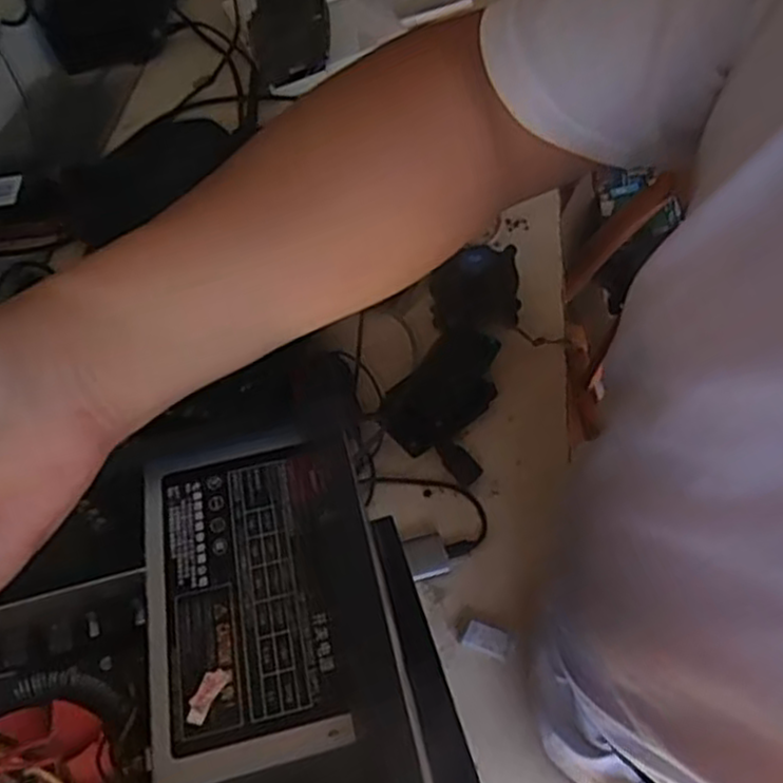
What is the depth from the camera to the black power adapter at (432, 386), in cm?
75.8
